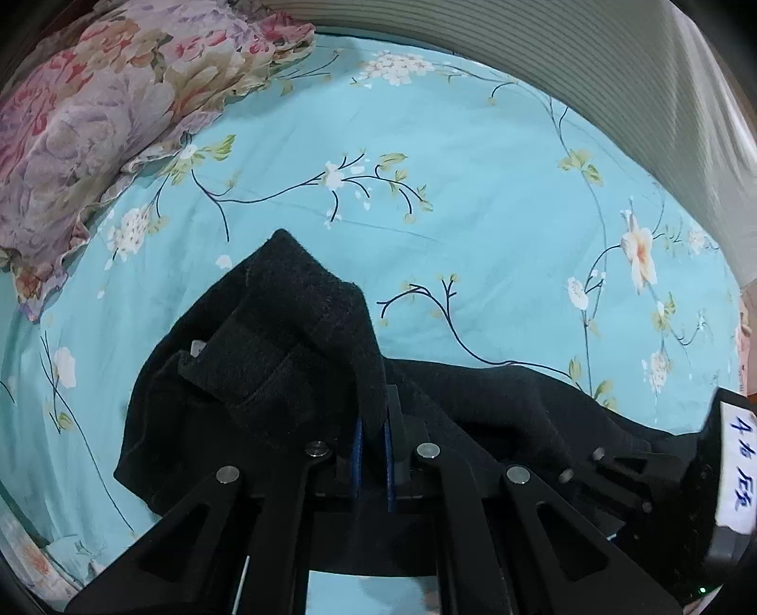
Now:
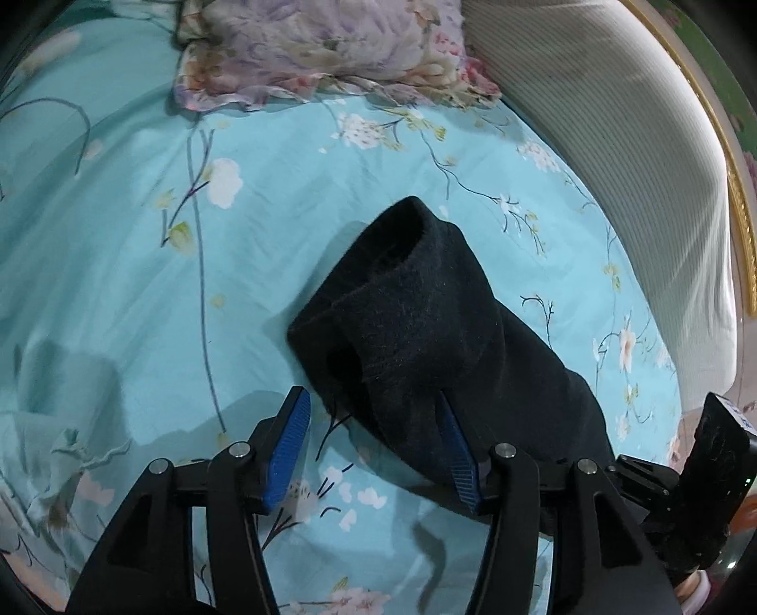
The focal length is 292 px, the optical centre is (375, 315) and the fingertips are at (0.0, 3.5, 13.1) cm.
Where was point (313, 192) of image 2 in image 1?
[107, 340]
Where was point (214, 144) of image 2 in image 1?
[49, 345]
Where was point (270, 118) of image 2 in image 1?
[72, 284]
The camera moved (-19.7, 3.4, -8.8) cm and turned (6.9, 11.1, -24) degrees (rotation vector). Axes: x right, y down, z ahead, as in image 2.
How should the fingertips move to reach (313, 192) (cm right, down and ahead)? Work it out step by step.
In image 1: (107, 340)
Lens distortion: too large to triangulate
Depth ≈ 21.7 cm
Right of the camera ≈ -5.0 cm
Down from the camera ≈ -9.9 cm
From the fingertips = (right, down, depth) - fingertips = (-5.0, -9.9, 21.7) - (0.0, 3.5, 13.1) = (-5.0, -13.4, 8.6) cm
Is that point where the fingertips would close? no
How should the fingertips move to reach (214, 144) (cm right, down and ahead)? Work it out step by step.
In image 1: (49, 345)
Lens distortion: too large to triangulate
Depth ≈ 18.1 cm
Right of the camera ≈ -13.1 cm
Down from the camera ≈ -14.0 cm
From the fingertips = (right, down, depth) - fingertips = (-13.1, -14.0, 18.1) - (0.0, 3.5, 13.1) = (-13.1, -17.5, 5.0) cm
Is that point where the fingertips would close? no
